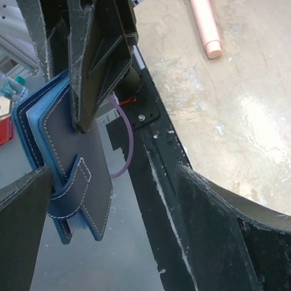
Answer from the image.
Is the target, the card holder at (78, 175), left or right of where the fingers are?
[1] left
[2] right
1
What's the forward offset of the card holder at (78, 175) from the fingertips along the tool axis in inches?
0.2 in
